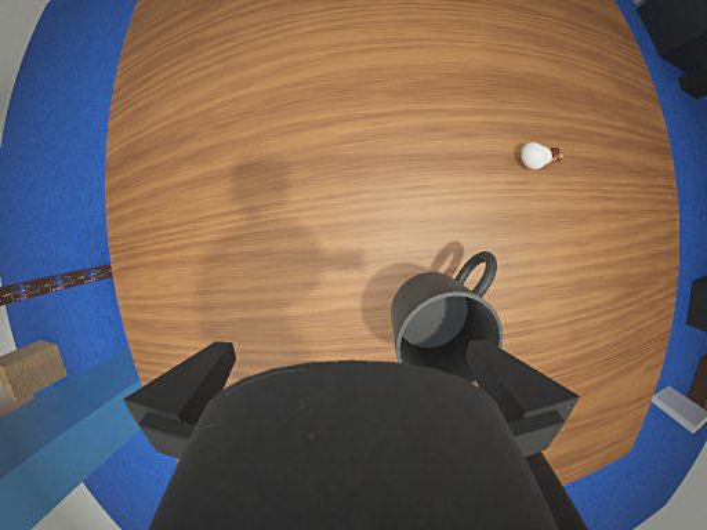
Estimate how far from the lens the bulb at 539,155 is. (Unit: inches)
8.9 inches.

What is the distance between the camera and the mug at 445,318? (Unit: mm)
281 millimetres.

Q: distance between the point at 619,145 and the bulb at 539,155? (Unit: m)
0.179 metres.

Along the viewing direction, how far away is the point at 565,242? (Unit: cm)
26.2 centimetres.

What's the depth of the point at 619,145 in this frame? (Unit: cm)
23.4 centimetres.

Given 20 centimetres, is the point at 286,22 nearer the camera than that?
No.

